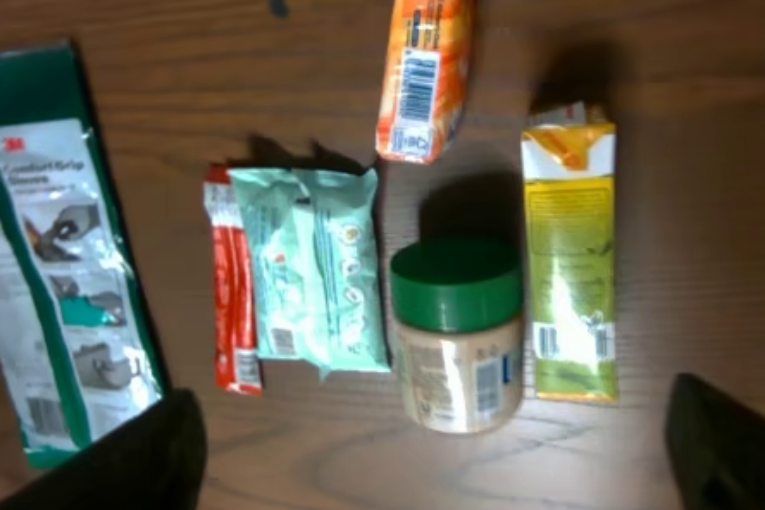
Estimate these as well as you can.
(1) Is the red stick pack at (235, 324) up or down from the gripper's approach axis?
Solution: To aim directly at the red stick pack at (235, 324), the end effector must shift, in its own frame, down.
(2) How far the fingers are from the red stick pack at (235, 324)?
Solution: The Euclidean distance from the gripper fingertips to the red stick pack at (235, 324) is 27.8 centimetres.
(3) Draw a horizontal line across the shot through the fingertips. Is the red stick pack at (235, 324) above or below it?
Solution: In the shot, the red stick pack at (235, 324) is above the fingertips.
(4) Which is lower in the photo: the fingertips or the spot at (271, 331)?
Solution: In the photo, the fingertips appear lower than the spot at (271, 331).
